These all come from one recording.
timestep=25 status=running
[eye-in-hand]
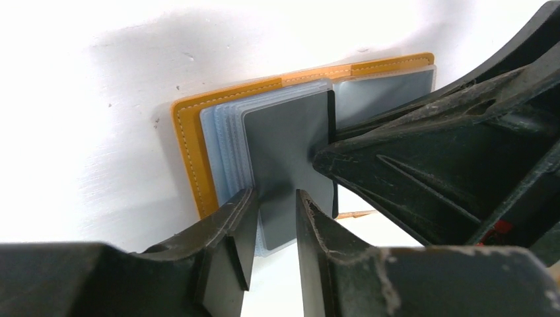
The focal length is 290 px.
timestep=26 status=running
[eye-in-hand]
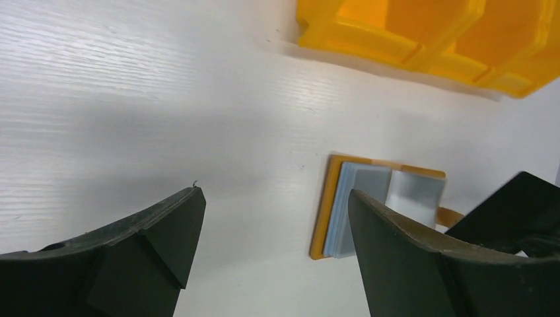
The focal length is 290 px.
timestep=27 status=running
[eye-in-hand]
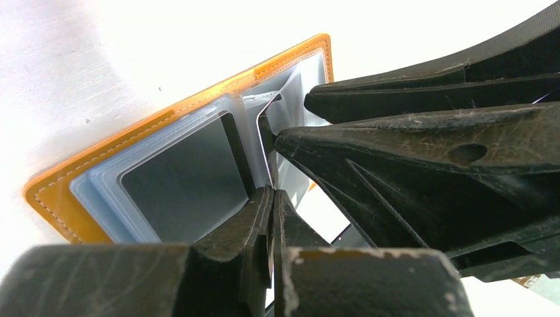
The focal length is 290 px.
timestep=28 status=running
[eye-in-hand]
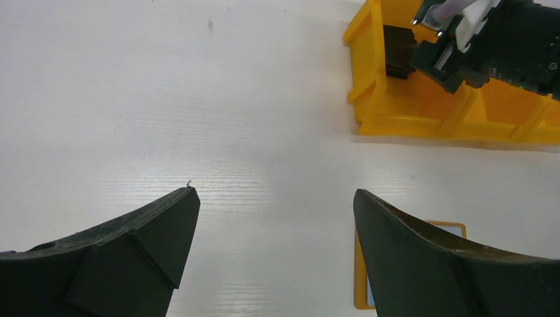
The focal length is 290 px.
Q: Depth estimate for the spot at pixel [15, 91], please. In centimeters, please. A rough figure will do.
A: 28 cm.
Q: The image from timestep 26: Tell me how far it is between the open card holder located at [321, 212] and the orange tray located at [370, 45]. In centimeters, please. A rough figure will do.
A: 15 cm.
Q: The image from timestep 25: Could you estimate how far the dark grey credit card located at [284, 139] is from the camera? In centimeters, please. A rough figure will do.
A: 15 cm.
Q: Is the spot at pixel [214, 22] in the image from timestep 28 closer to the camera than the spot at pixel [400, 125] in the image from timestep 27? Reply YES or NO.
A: NO.
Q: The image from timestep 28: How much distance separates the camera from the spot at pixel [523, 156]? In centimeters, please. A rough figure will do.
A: 42 cm.
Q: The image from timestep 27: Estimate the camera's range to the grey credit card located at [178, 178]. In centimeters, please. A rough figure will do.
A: 12 cm.
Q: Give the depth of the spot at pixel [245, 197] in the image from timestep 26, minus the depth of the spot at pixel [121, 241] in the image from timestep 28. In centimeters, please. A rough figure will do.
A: 15 cm.
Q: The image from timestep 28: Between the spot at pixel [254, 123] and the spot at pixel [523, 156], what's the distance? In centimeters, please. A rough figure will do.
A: 40 cm.
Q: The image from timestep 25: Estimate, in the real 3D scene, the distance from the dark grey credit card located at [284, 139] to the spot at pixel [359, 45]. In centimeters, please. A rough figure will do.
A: 7 cm.
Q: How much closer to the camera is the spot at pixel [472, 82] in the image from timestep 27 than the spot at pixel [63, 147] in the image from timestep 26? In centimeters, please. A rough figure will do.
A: 5 cm.
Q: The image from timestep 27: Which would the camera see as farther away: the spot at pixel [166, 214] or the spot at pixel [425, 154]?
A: The spot at pixel [166, 214].
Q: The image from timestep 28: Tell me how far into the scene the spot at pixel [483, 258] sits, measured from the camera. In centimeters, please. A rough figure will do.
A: 6 cm.
